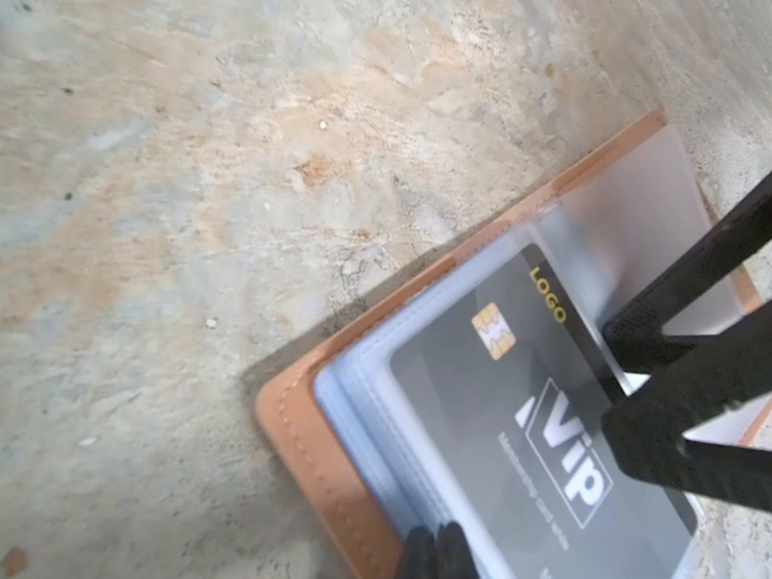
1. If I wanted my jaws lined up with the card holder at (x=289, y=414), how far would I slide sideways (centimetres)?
Left: 2.9 centimetres
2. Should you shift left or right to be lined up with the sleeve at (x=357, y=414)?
Left
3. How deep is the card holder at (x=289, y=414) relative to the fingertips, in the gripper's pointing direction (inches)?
0.5 inches
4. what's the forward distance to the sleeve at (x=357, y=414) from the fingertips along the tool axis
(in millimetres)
13 millimetres
